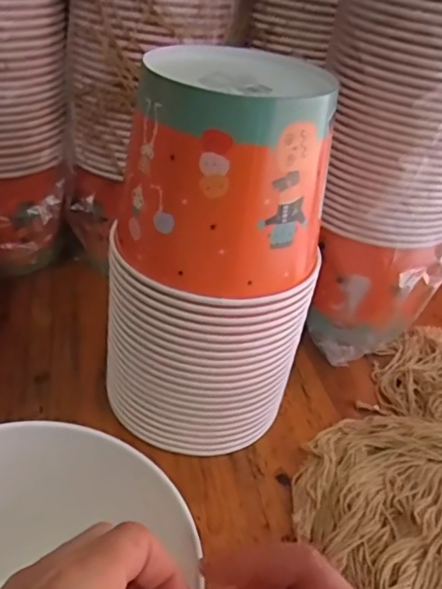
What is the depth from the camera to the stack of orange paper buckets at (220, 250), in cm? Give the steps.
Edges: (238, 48), (195, 456)
Physical size parallel to the image plane ≈ 32.4 cm
Apparent size = √((238 − 195)² + (456 − 48)²) = 410 px
Focal length ≈ 550 px
Distance from the camera = focal length × physical size ÷ apparent size = 550 × 32.4 ÷ 410 = 43.5 cm
